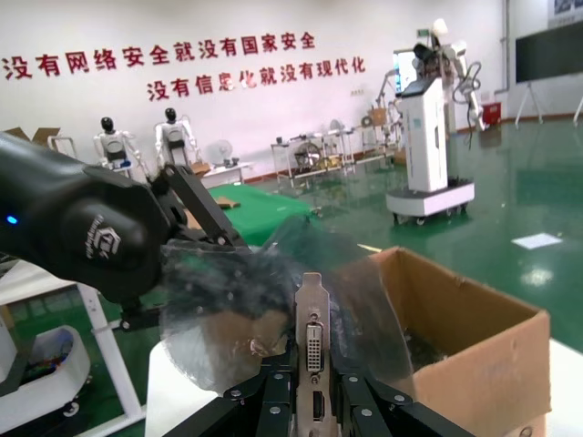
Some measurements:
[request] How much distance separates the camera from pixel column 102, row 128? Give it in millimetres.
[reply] It's roughly 5035 millimetres from the lens.
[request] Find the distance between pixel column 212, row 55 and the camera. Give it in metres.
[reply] Its depth is about 5.315 metres.
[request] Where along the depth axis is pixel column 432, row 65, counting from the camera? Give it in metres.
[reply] Roughly 2.969 metres.
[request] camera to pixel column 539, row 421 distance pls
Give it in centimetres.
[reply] The camera is 36.2 centimetres from pixel column 539, row 421.
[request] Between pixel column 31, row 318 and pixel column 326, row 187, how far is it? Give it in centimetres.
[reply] About 373.2 centimetres, straight-line.
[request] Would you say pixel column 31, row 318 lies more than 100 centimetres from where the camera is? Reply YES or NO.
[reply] YES
